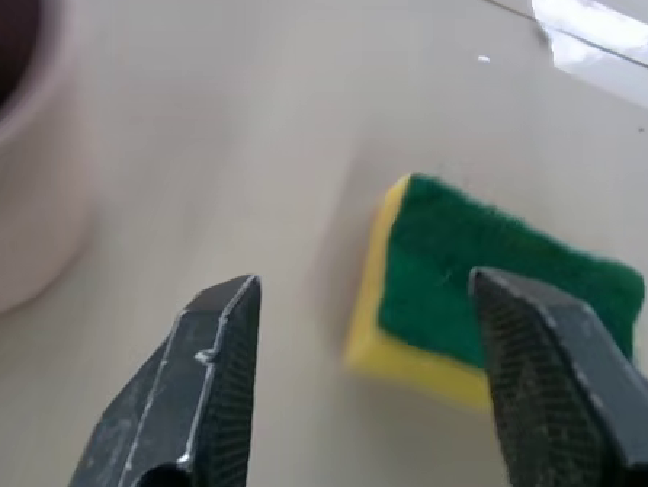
the sponge seen at <438, 266> camera range = 7 inches
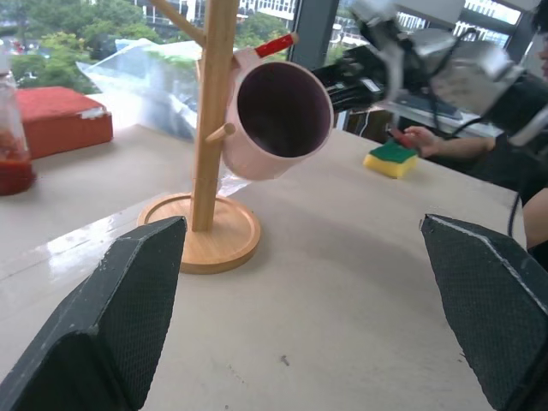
the yellow-green sponge seen at <390, 159> camera range = 23 inches
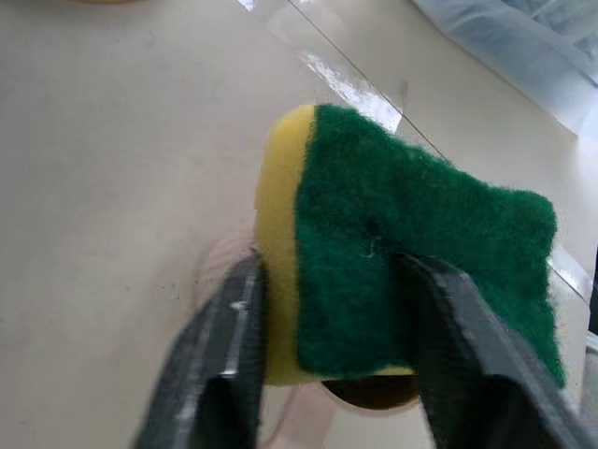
the sponge seen at <374, 253> camera range = 4 inches
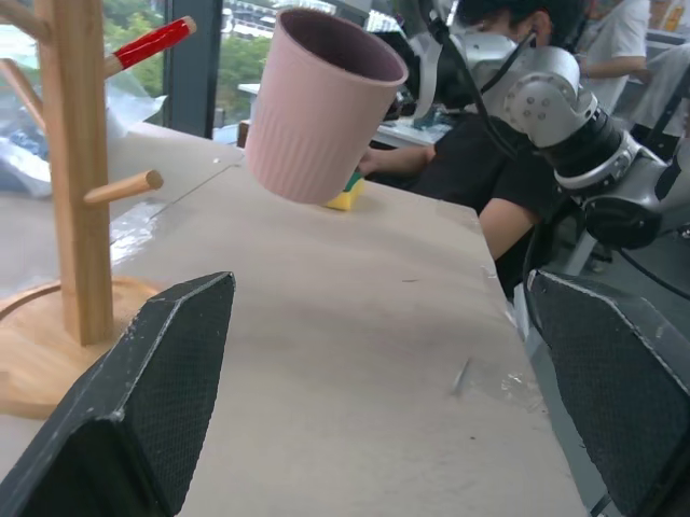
pixel <106, 233> camera range = 8 inches
